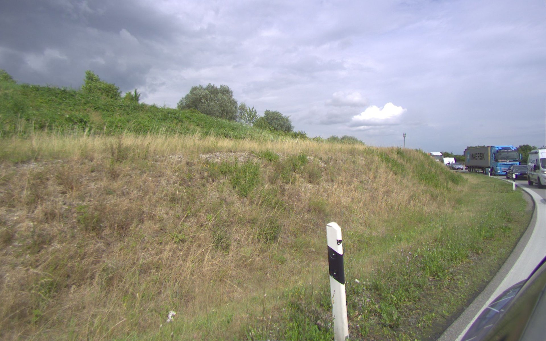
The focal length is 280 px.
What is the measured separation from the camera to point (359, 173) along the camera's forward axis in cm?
1196

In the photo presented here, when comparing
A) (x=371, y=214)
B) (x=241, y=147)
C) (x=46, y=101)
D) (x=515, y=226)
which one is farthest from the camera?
(x=46, y=101)

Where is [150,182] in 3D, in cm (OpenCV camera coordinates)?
(-257, 32, 611)

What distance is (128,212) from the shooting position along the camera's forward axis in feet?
17.2

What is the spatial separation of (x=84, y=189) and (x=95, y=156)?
1141 millimetres

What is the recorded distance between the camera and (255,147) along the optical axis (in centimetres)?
1045

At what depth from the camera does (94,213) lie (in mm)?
4718

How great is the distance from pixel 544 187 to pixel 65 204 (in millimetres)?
25657

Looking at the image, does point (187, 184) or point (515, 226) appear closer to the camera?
point (187, 184)

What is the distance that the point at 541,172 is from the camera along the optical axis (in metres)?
19.5

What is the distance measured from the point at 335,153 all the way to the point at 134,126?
9.42 metres

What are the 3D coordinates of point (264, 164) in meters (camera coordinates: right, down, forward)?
(-0.14, -0.10, 8.82)

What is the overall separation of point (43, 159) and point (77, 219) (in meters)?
1.96

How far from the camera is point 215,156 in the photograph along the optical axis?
8.31m

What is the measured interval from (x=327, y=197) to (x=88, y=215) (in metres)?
6.32

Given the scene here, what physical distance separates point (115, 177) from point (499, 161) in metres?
45.2

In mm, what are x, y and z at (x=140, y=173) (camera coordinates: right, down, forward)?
(-2892, 133, 6326)

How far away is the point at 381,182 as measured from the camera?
12.1m

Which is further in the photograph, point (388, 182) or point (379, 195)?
point (388, 182)

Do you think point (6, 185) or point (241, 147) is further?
point (241, 147)

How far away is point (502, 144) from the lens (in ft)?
123

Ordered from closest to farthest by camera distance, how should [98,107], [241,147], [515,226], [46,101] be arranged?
[515,226]
[241,147]
[46,101]
[98,107]

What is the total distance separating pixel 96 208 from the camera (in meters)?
4.98
